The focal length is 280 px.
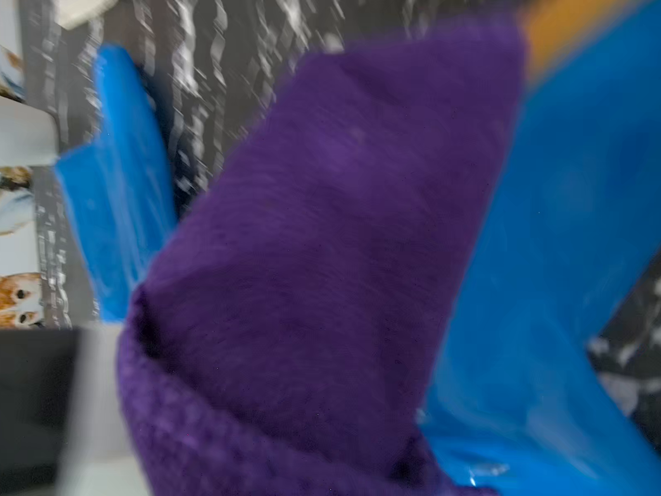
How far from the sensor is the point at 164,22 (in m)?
0.211

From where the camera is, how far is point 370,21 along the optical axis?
0.148 metres

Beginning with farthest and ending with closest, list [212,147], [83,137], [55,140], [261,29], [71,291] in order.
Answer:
1. [71,291]
2. [55,140]
3. [83,137]
4. [212,147]
5. [261,29]

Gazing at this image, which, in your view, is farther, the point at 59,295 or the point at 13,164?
the point at 59,295

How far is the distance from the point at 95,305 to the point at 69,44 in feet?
0.961

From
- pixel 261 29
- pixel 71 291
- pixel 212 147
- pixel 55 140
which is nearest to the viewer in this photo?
pixel 261 29

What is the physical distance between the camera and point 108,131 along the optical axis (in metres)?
0.213

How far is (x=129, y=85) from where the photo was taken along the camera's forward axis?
21.0 centimetres

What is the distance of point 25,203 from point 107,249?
0.406 m

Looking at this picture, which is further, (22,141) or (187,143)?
(22,141)

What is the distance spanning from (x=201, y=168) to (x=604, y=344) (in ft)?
0.812

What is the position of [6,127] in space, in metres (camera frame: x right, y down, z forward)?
(-0.389, -0.135, 0.285)

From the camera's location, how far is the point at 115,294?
0.227m

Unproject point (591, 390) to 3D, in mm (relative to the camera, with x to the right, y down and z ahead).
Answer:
(102, 53, 124)

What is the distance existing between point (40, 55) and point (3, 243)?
328 millimetres

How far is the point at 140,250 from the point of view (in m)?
0.199

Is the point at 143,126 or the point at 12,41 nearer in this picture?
the point at 143,126

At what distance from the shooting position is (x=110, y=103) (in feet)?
0.684

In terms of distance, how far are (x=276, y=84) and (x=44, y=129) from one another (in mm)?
370

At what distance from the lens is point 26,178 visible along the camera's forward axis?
0.427 m

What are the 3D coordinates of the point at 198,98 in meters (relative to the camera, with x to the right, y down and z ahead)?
(-0.104, -0.109, 0.206)

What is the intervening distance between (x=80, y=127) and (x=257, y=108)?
10.70 inches

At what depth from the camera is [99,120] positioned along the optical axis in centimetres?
27.0
